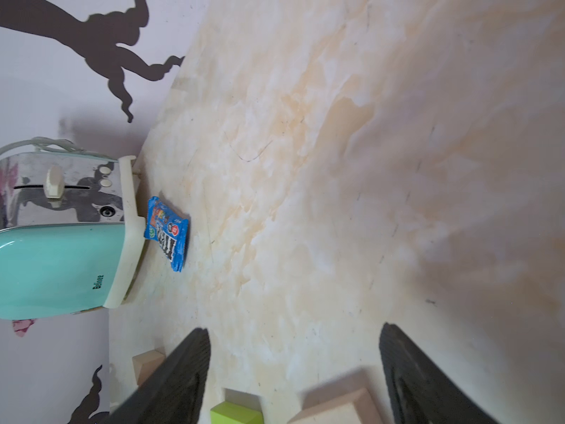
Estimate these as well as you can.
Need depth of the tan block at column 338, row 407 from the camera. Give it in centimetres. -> 13.0 cm
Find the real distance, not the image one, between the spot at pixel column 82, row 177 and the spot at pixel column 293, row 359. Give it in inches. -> 17.0 in
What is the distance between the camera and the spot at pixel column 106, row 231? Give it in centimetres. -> 37.7 cm
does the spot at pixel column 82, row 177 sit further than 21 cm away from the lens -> yes
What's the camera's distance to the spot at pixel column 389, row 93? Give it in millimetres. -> 123 mm
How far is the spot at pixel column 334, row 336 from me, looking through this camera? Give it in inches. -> 5.7 in
